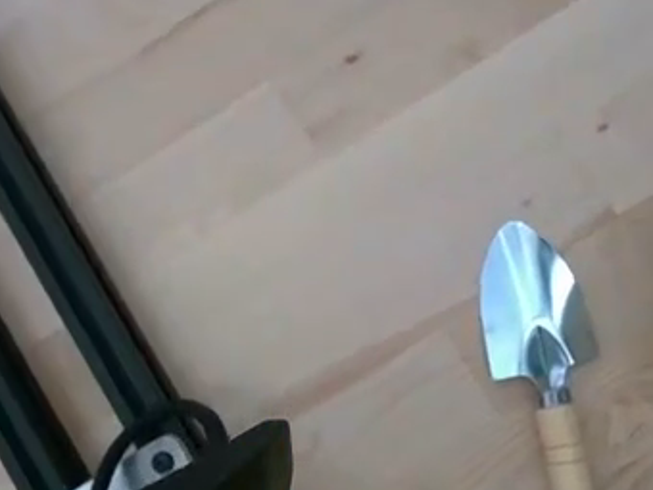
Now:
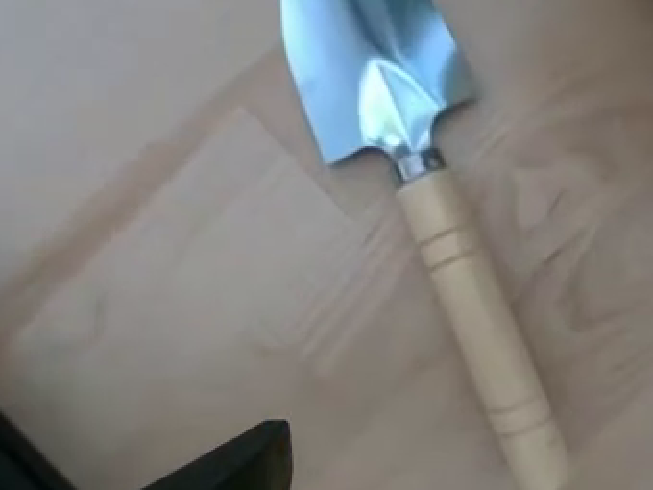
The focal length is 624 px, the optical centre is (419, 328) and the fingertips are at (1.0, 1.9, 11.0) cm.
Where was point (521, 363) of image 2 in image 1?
out of view
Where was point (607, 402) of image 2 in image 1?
out of view
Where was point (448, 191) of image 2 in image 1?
[572, 419]
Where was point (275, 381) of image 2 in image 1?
out of view
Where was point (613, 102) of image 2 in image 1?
out of view
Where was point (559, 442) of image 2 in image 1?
out of view
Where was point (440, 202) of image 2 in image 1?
[566, 426]
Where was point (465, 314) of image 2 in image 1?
out of view
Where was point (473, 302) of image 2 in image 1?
out of view
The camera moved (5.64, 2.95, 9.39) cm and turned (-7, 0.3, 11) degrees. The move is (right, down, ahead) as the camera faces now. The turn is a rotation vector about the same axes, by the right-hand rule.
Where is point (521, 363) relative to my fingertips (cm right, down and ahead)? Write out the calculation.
In image 1: out of view, so can't triangulate
Depth by eye ≈ 17.2 cm
Right of the camera = (x − centre x) × depth / focal length = (521 − 419) × 17.2 / 624 = 2.8 cm
Down from the camera = (y − centre y) × depth / focal length = (363 − 328) × 17.2 / 624 = 1.0 cm
Offset = (right, down, depth) − fingertips = (2.8, 1.0, 17.2) − (1.0, 1.9, 11.0) = (1.8, -0.9, 6.2) cm
Between the fingers? no
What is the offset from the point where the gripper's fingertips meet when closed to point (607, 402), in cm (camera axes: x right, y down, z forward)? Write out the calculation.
In image 1: out of view, so can't triangulate
Depth by eye ≈ 18.1 cm
Right of the camera = (x − centre x) × depth / focal length = (607 − 419) × 18.1 / 624 = 5.5 cm
Down from the camera = (y − centre y) × depth / focal length = (402 − 328) × 18.1 / 624 = 2.1 cm
Offset = (right, down, depth) − fingertips = (5.5, 2.1, 18.1) − (1.0, 1.9, 11.0) = (4.5, 0.2, 7.1) cm
Between the fingers? no
